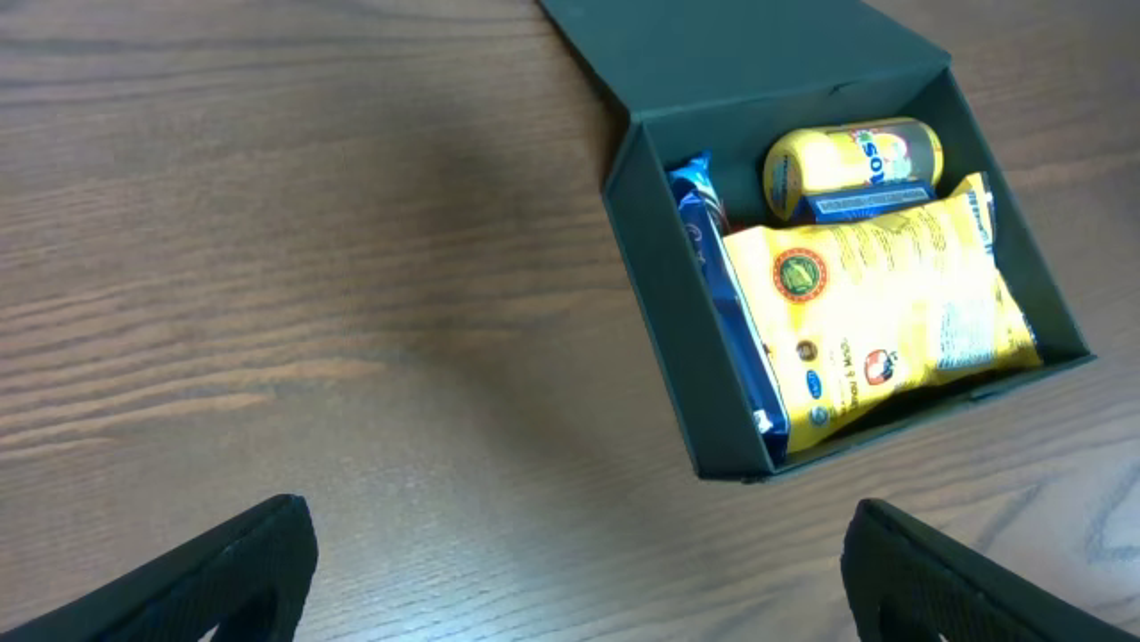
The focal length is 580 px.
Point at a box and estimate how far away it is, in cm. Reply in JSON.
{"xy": [725, 72], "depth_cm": 31.6}
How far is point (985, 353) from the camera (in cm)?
31.1
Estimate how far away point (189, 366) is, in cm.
29.8
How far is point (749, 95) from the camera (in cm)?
30.3
